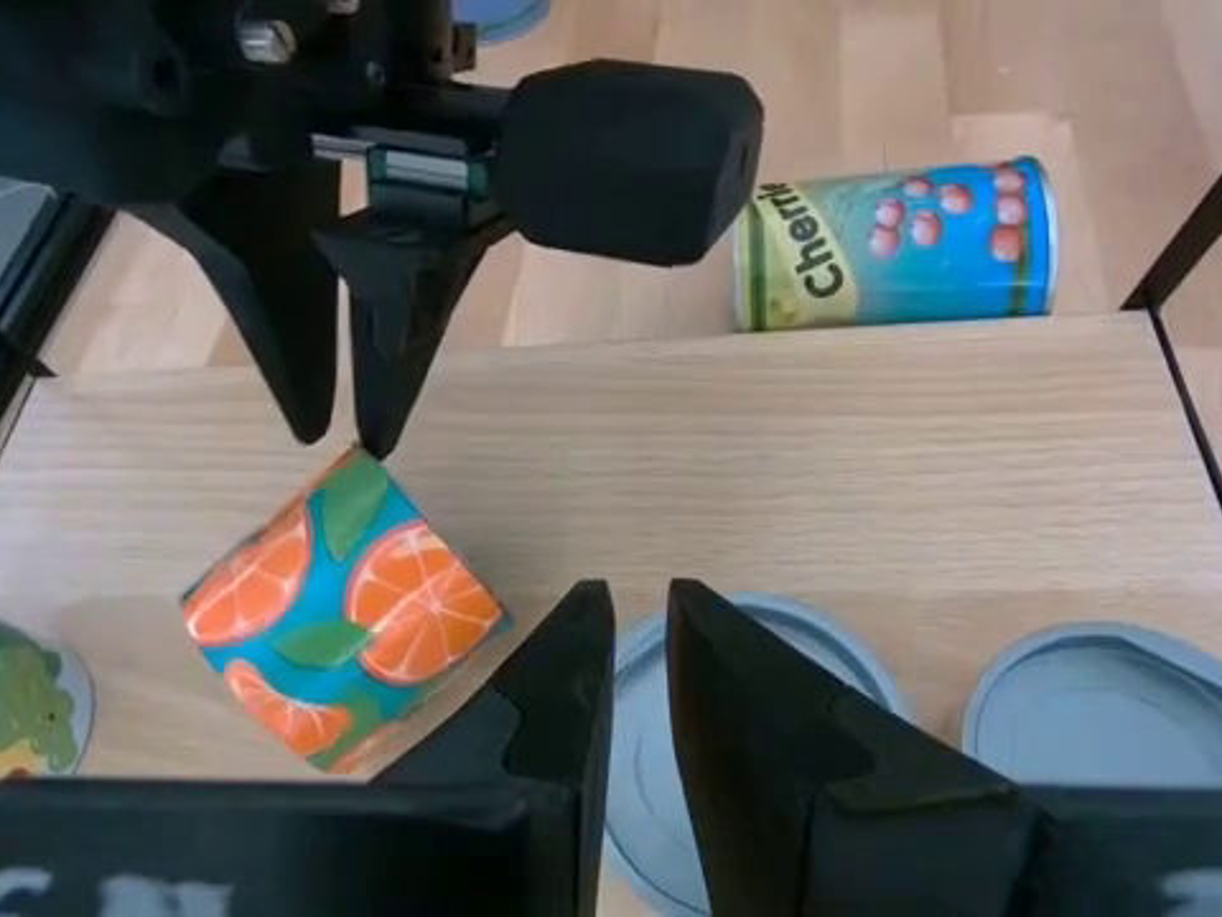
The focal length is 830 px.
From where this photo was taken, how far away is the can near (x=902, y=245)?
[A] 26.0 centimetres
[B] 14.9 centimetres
A
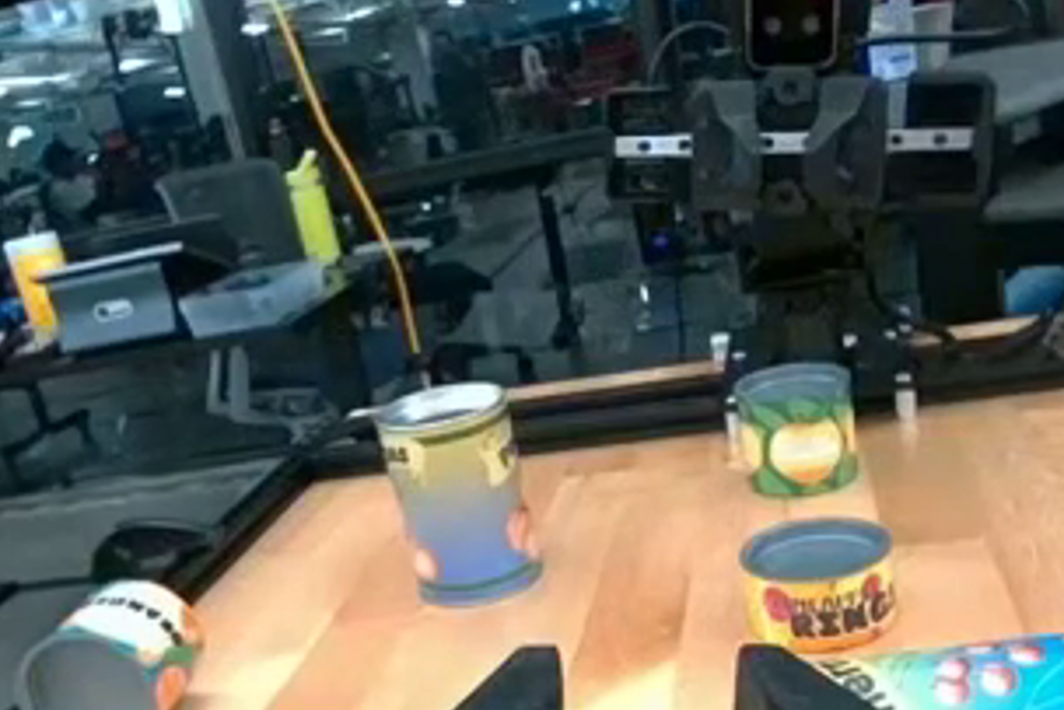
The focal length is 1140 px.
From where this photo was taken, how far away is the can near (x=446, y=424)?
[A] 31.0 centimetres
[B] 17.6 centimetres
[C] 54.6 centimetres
C
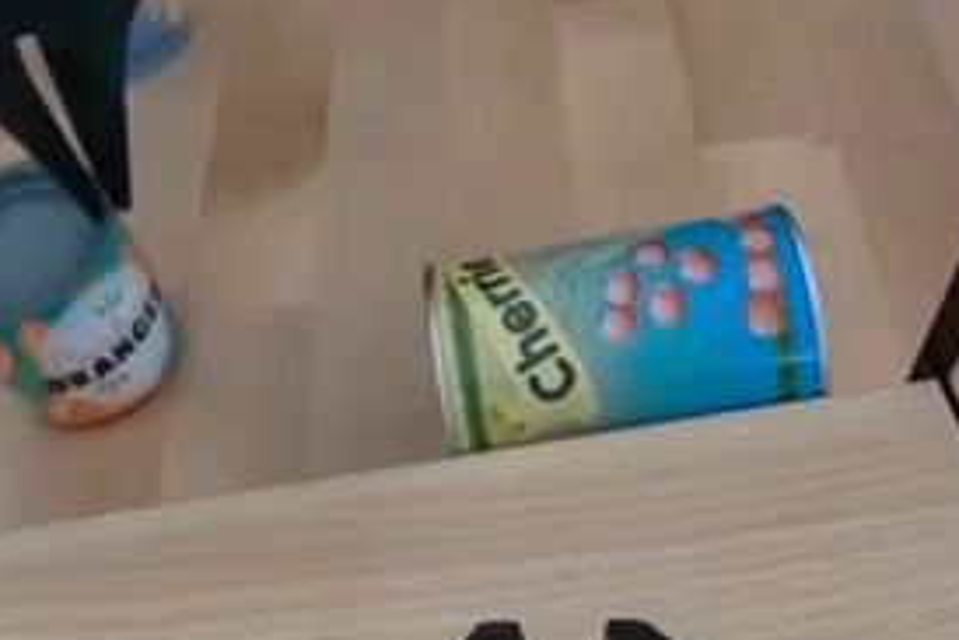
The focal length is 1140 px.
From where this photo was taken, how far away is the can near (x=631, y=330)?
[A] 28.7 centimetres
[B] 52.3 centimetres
A
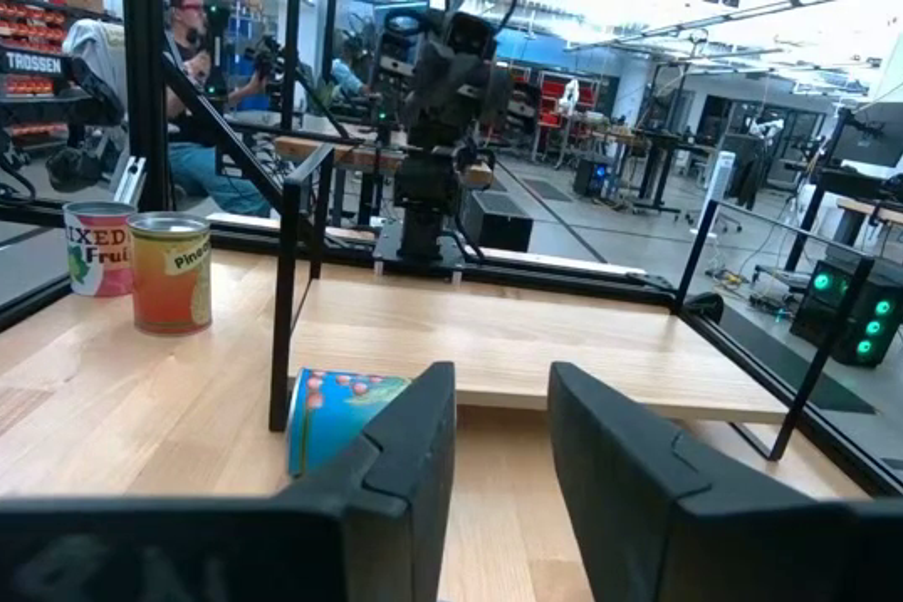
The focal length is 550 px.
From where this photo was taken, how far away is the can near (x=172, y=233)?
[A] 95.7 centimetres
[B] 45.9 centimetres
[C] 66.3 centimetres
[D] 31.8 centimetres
B
